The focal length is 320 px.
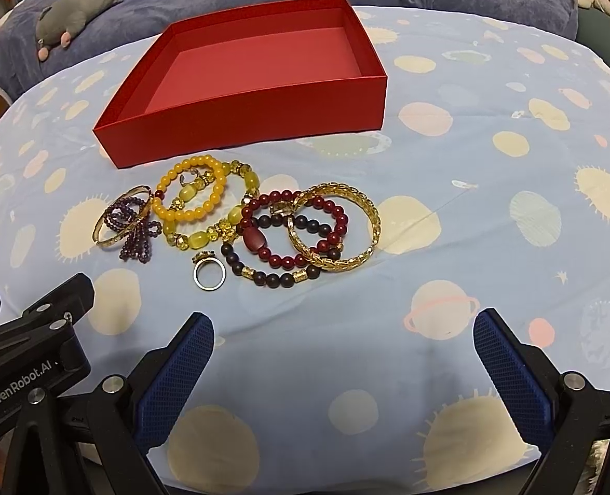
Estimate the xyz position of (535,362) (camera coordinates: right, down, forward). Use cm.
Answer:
(6.4, 3.4, 7.0)

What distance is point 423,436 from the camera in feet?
0.439

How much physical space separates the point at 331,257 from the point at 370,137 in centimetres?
11.2

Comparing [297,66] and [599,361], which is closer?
[599,361]

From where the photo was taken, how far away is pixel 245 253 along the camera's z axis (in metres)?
0.200

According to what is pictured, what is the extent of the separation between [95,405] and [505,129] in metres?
0.326

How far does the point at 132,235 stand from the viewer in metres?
0.208

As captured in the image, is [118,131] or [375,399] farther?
[118,131]

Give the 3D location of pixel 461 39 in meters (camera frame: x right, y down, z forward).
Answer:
(0.209, -0.288, 0.337)

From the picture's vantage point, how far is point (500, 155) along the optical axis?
22.0 centimetres

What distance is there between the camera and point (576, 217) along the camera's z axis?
7.15 inches

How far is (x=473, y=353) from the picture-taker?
0.495 feet

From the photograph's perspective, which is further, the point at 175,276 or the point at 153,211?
the point at 153,211

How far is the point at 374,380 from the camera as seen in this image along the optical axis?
0.501ft

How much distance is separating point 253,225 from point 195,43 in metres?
0.340

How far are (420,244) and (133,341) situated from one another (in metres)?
0.190

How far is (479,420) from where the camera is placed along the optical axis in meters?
0.132

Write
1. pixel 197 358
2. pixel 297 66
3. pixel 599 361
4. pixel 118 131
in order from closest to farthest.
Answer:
pixel 197 358
pixel 599 361
pixel 118 131
pixel 297 66

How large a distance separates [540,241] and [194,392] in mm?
238

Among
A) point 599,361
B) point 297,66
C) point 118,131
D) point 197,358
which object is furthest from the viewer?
point 297,66

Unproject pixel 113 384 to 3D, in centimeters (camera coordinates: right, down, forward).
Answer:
(-5.4, 3.8, 7.2)

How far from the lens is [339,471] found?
13.1 centimetres
